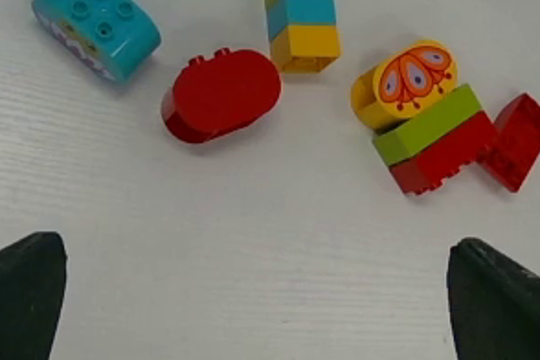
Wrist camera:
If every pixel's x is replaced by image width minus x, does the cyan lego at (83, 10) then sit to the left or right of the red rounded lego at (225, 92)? right
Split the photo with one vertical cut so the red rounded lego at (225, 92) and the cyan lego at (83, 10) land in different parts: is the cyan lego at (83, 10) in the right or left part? left
